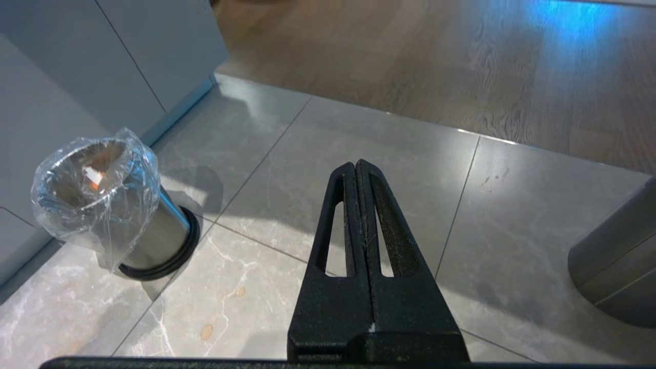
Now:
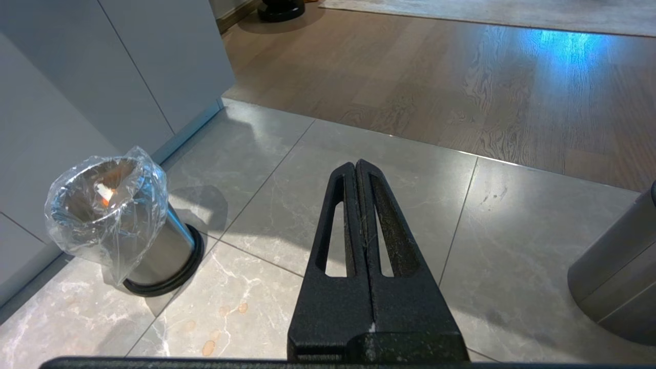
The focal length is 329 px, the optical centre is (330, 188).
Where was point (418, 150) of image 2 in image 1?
[418, 129]
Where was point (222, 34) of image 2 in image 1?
[213, 4]
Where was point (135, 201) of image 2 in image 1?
[125, 186]
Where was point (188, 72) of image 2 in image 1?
[178, 46]
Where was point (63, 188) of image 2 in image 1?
[49, 173]
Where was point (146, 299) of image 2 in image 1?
[143, 283]
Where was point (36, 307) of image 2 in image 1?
[31, 292]
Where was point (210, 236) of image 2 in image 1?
[205, 218]
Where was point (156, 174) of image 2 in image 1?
[146, 157]
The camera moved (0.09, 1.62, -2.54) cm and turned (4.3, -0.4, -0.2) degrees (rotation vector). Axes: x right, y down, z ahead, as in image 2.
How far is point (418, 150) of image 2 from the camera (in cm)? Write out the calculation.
Same point in image 1: (418, 129)
Lens distortion: small
Corrected for the turn = (418, 129) rotated by (-4.3, 0.4, 0.2) degrees = (420, 154)
Disparity in y = 154 - 150 = 4 px, too small to triangulate
Depth by eye ≈ 109.3 cm
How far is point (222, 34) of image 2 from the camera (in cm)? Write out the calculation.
Same point in image 1: (213, 4)
Lens distortion: small
Corrected for the turn = (213, 4) rotated by (-4.3, 0.4, 0.2) degrees = (221, 35)
Disparity in x = 221 - 222 = -1 px, too small to triangulate
Depth by eye ≈ 187.6 cm
